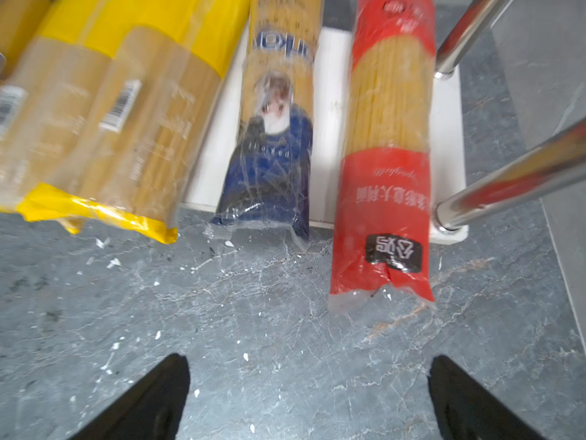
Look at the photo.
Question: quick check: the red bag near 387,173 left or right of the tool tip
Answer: For the red bag near 387,173, it's right.

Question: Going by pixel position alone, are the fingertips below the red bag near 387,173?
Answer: Yes.

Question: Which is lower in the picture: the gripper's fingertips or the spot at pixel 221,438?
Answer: In the picture, the spot at pixel 221,438 appears lower than the gripper's fingertips.

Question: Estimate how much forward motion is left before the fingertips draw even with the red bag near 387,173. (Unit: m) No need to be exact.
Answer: Looks like 0.12 m.

